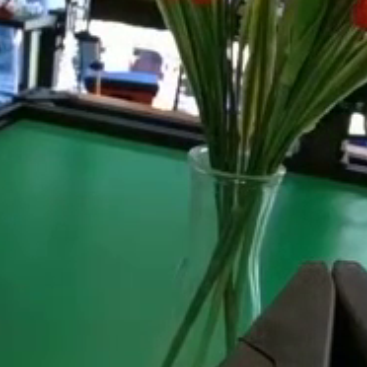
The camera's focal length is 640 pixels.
**Given the point at (14, 218) and the point at (123, 24), return the one closer to the camera.**
the point at (14, 218)

**Does the point at (36, 287) sit beyond the 900 millimeters mark from the camera? Reply YES or NO.**
NO

**depth from camera for the point at (330, 263)
I need it in millimeters.**
~539 millimeters

**Estimate how far from the lens the point at (64, 237) is. I need it in millimeters.**
~527 millimeters

**depth of the point at (36, 153)
I need it in millimeters.**
~700 millimeters

**Find out if the point at (160, 186) is farther than 1000 millimeters from the camera
Reply YES or NO.**
NO

**I'm wondering how far the point at (36, 153) is from the point at (160, 186). I need it in millimeters.**
~144 millimeters

